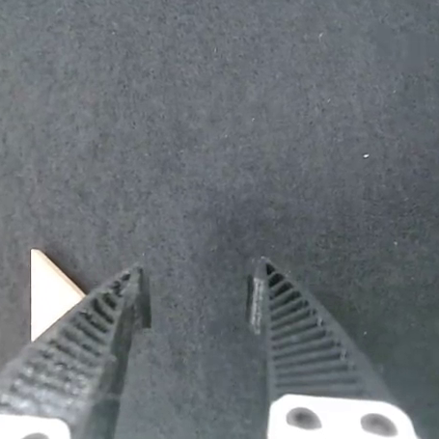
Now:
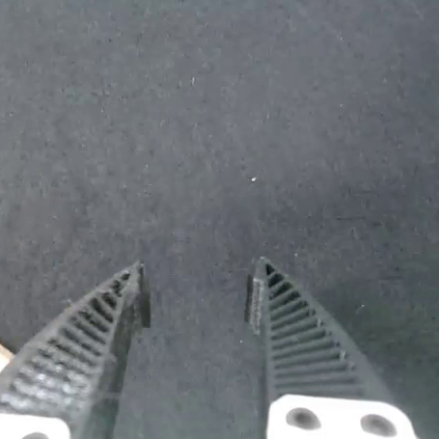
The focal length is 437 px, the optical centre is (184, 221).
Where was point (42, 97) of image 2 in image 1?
[149, 21]
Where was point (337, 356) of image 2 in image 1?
on the gripper
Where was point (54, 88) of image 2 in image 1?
[164, 12]
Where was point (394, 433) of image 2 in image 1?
on the gripper
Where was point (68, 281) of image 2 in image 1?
[147, 224]
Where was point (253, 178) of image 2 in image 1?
[367, 154]
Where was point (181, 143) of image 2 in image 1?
[295, 100]
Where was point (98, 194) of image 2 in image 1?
[195, 139]
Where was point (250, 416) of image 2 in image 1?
hidden
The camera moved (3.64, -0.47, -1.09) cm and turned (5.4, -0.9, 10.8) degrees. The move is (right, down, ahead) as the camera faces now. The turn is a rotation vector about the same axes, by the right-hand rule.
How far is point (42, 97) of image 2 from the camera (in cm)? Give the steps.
In image 1: (149, 21)
Lens distortion: small
Without the rotation = (149, 21) rotated by (-5.4, 0.9, -10.8) degrees = (125, 78)
Shift in x = 125 - 42 = 83 px
Pixels from centre = 125 - 184 = -59 px
Depth = (focal length * move right - pixels from centre * move ahead) / shift = (437 * 3.64 - (-59) * (-1.09)) / 83 = (1590.68 - 64.31) / 83 = 1526.37 / 83 = 18.4 cm
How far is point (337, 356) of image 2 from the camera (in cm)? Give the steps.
In image 1: it moves with the camera, so can't triangulate
Depth by eye: about 9.4 cm
